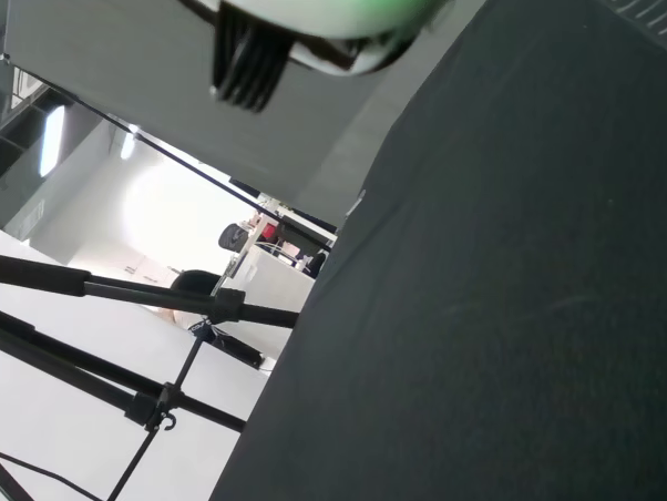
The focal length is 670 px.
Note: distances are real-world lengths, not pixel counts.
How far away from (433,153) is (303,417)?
9.08 inches

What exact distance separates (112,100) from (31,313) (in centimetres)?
78.4

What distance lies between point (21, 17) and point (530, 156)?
82.87 inches

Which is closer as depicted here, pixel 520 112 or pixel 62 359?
pixel 520 112

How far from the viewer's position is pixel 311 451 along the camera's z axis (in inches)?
15.01

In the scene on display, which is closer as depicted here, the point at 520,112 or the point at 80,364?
the point at 520,112

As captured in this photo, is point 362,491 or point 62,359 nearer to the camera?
point 362,491

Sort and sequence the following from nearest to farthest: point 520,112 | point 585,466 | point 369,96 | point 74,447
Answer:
1. point 585,466
2. point 520,112
3. point 369,96
4. point 74,447

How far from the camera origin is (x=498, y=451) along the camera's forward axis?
0.653 feet

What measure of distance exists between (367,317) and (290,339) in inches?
9.94

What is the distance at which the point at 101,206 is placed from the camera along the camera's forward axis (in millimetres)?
6887

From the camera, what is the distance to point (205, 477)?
203.5 centimetres

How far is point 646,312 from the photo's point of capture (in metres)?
0.171

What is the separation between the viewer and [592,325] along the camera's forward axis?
7.50 inches

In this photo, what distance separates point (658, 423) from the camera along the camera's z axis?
145 mm

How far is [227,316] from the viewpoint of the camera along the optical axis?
766mm

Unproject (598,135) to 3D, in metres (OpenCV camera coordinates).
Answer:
(0.101, -0.044, 0.260)

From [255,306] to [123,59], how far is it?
1.451 meters

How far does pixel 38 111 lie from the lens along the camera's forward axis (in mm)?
6560

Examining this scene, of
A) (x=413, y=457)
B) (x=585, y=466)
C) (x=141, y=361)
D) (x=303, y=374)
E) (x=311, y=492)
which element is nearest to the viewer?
(x=585, y=466)

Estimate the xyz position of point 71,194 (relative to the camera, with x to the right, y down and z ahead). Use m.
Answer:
(-2.692, -0.576, 7.050)

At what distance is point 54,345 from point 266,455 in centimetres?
53.7

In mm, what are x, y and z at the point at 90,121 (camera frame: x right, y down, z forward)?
(-2585, -1376, 7302)
